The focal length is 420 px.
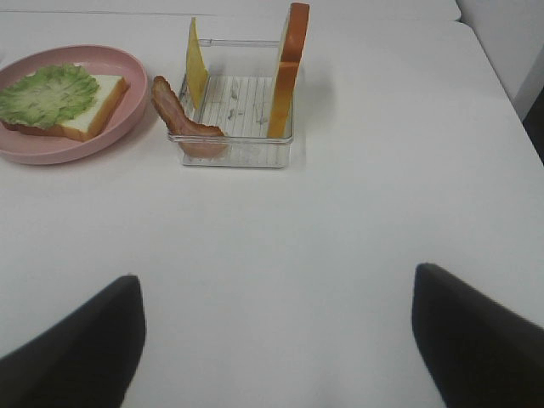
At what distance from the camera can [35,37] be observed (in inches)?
25.38

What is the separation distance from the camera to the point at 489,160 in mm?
482

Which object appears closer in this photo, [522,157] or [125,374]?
[125,374]

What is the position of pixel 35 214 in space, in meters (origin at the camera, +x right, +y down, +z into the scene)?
(-0.241, 0.026, 0.436)

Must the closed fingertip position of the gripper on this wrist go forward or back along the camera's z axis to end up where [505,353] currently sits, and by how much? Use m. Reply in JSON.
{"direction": "back", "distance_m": 0.042}

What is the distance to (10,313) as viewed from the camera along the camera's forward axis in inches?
14.48

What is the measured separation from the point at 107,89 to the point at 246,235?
0.881ft

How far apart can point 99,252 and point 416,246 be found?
11.93 inches

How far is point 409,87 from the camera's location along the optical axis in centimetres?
56.9

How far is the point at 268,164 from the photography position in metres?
0.471

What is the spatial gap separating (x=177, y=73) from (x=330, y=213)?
0.309 meters

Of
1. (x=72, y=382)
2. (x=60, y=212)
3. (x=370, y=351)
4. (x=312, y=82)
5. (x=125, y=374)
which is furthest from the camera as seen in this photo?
(x=312, y=82)

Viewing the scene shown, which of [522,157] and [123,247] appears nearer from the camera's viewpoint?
[123,247]

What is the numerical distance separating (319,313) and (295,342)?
0.107 feet

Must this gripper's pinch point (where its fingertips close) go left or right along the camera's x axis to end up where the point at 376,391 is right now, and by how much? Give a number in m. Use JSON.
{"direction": "right", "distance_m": 0.079}

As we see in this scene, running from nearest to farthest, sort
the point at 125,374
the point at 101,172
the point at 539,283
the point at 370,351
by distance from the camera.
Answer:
1. the point at 125,374
2. the point at 370,351
3. the point at 539,283
4. the point at 101,172

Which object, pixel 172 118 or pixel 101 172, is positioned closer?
pixel 172 118

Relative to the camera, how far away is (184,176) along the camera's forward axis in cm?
46.9

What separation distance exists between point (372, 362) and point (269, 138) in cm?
23.2

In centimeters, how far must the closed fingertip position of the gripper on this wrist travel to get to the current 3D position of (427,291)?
4.1

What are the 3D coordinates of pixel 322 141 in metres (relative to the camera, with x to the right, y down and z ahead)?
(0.060, -0.056, 0.505)

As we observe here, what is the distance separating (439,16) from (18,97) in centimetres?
61.8

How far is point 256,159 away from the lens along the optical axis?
1.531 feet

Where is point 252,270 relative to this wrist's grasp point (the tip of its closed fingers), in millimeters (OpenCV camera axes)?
(-18, 45, 272)

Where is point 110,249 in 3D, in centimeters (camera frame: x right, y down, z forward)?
(-15.5, 5.8, 40.9)

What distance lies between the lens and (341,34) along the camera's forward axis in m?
0.652

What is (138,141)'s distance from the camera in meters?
0.506
